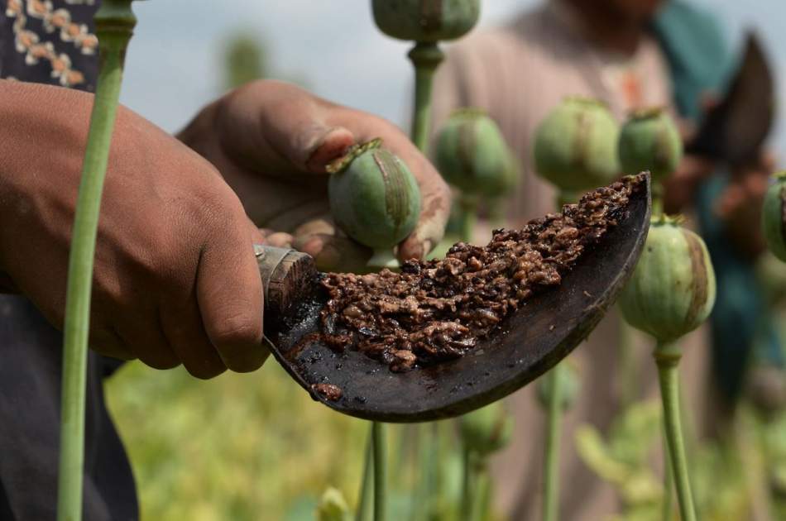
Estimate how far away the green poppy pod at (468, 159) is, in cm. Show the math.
Endpoints: (474, 110), (474, 196)
Real size ≈ 4.7 cm
Size in the image = 196 − 110 = 86 px
Focal length ≈ 1790 px
Distance from the camera = focal length × real size / size in the image = 1790 × 4.7 / 86 = 97.8 cm
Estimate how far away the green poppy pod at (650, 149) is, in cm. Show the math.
Endpoints: (658, 107), (658, 181)
Real size ≈ 3.6 cm
Size in the image = 181 − 107 = 74 px
Distance from the camera = focal length × real size / size in the image = 1790 × 3.6 / 74 = 87.1 cm
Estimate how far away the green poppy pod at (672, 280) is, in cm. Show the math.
Endpoints: (696, 233), (653, 338)
Real size ≈ 4.5 cm
Size in the image = √((696 − 653)² + (338 − 233)²) = 113 px
Distance from the camera = focal length × real size / size in the image = 1790 × 4.5 / 113 = 71.3 cm
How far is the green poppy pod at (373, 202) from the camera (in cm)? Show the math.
Endpoints: (338, 158), (406, 239)
Real size ≈ 4.3 cm
Size in the image = √((406 − 338)² + (239 − 158)²) = 106 px
Distance from the camera = focal length × real size / size in the image = 1790 × 4.3 / 106 = 72.6 cm
